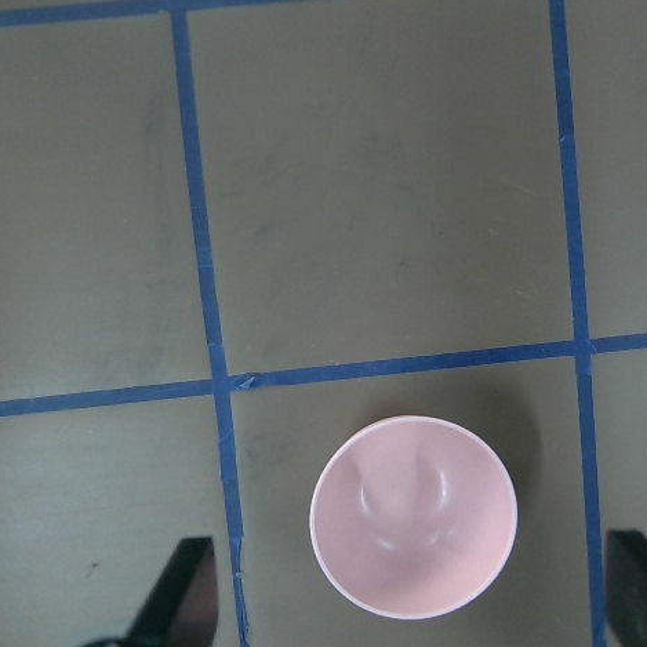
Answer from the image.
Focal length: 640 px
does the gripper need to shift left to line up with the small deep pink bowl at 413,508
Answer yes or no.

no

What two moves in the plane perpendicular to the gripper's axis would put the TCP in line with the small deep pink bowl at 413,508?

right by 2.1 cm; down by 9.3 cm

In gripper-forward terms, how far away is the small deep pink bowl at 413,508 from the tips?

25.1 cm

